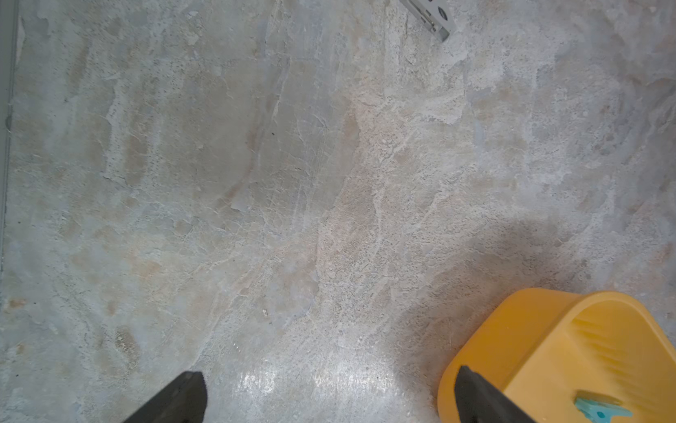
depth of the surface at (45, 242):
0.173m.
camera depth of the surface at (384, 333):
0.216m.
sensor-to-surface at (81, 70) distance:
0.179m.
